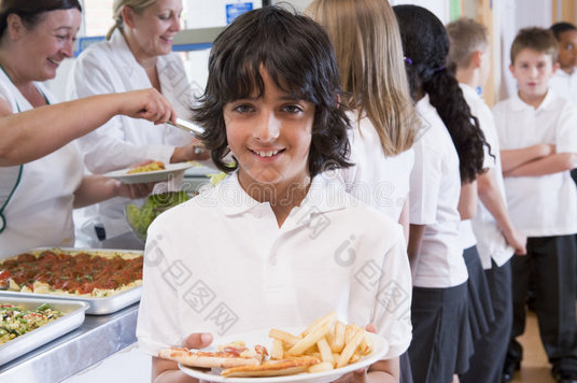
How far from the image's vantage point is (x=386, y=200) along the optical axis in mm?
1550

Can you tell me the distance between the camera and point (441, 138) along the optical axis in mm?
1902

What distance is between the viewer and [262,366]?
75cm

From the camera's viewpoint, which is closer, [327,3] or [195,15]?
[327,3]

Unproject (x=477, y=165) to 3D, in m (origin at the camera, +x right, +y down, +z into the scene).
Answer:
(0.59, -0.08, 2.13)

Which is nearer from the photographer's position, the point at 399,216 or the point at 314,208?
the point at 314,208

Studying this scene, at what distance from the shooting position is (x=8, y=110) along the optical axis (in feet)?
5.31

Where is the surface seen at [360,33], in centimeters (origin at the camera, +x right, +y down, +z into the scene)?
(17, -37, 159)

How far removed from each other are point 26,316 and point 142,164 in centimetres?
85

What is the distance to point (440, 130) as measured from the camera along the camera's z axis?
75.3 inches

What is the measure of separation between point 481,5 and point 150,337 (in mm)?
3705

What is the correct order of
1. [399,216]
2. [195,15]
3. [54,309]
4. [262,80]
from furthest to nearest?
[195,15], [399,216], [54,309], [262,80]

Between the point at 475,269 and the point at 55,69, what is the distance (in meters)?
1.43

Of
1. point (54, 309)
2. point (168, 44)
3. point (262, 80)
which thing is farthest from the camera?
point (168, 44)

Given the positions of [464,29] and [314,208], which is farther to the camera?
[464,29]

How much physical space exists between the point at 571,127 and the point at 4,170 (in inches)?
89.9

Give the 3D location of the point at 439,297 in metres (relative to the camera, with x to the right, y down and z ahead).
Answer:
(0.43, 0.30, 1.95)

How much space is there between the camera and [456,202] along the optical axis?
200cm

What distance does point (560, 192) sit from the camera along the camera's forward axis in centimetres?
302

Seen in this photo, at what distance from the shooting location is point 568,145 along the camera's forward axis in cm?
293

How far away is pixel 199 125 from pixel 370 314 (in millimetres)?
442

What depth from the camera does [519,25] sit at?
5.05 m

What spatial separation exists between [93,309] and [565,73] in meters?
3.90
